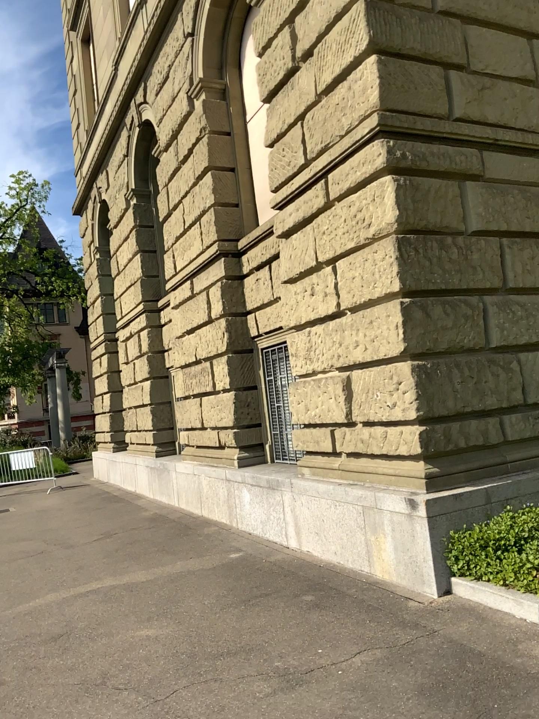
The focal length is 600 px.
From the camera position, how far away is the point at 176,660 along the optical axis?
3713 millimetres

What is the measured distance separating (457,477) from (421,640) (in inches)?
55.6

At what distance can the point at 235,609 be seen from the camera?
14.5 ft

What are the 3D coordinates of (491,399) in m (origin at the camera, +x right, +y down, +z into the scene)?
(1.80, 0.38, 4.82)

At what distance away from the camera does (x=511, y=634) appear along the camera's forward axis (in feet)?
11.8

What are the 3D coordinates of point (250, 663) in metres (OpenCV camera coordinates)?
(-0.11, 1.88, 3.60)

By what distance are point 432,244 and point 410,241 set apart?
22 centimetres

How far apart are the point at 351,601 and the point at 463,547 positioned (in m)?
0.91

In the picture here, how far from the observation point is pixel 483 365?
4.86 meters

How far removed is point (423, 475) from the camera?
15.3ft

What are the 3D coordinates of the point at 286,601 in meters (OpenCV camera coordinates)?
(0.14, 1.89, 4.52)

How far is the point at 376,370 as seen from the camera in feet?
16.0

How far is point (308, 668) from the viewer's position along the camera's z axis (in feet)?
11.3

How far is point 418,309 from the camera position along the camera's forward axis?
480 centimetres

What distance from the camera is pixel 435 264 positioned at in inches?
192
